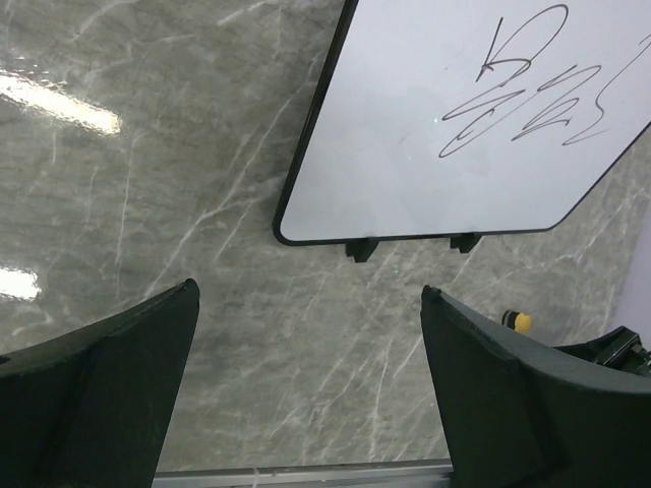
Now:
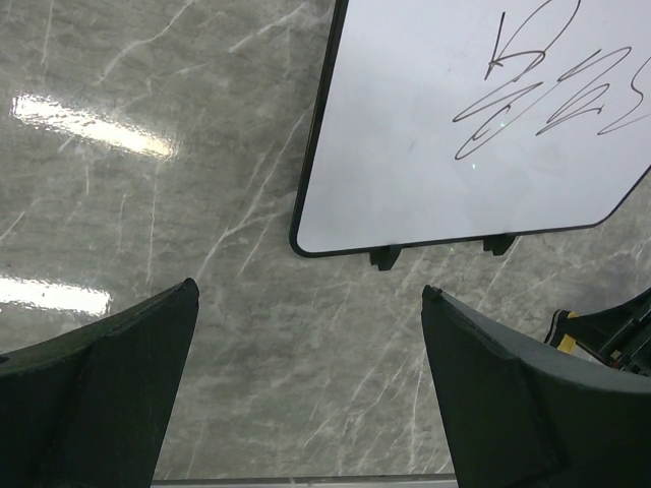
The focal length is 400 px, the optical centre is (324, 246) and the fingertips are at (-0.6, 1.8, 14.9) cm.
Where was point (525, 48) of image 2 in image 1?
[515, 55]
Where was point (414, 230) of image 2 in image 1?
[393, 223]
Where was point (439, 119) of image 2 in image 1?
[429, 116]
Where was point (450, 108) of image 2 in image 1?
[441, 106]
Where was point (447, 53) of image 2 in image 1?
[445, 52]
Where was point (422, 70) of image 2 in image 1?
[421, 66]
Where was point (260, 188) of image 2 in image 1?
[242, 171]
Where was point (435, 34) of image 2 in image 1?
[438, 31]
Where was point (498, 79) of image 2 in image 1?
[487, 83]
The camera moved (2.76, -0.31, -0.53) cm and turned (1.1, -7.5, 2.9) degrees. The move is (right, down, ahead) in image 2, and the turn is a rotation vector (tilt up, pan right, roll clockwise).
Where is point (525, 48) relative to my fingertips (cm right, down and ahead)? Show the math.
Match in image 1: (515, 55)
Lens distortion: small
Without the rotation = (515, 55) rotated by (-1.1, 7.5, -2.9) degrees = (571, 39)
Shift in x = 571 - 525 = 46 px
Pixels from centre = 571 - 324 = 247 px
Depth = (focal length · move right - pixels from centre · move ahead) / shift = (400 · 2.76 - 247 · (-0.53)) / 46 = (1104 - (-130.91)) / 46 = 1234.91 / 46 = 26.8 cm
Right of the camera ≈ 13.8 cm
Down from the camera ≈ -13.6 cm
Offset = (right, down, depth) - fingertips = (13.8, -13.6, 26.8) - (-0.6, 1.8, 14.9) = (14.4, -15.4, 11.9) cm
If I closed now, would that point be between the fingertips? no
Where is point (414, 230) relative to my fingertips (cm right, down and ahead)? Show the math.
Match in image 1: (393, 223)
Lens distortion: small
Without the rotation = (393, 223) rotated by (-1.1, 7.5, -2.9) degrees = (447, 225)
Shift in x = 447 - 414 = 33 px
Pixels from centre = 447 - 324 = 123 px
Depth = (focal length · move right - pixels from centre · move ahead) / shift = (400 · 2.76 - 123 · (-0.53)) / 33 = (1104 - (-65.19)) / 33 = 1169.19 / 33 = 35.4 cm
Right of the camera = (x - centre x) · depth / focal length = (414 - 324) · 35.4 / 400 = 8.0 cm
Down from the camera = (y - centre y) · depth / focal length = (230 - 246) · 35.4 / 400 = -1.4 cm
Offset = (right, down, depth) - fingertips = (8.0, -1.4, 35.4) - (-0.6, 1.8, 14.9) = (8.6, -3.2, 20.5) cm
If I closed now, would that point be between the fingertips? no
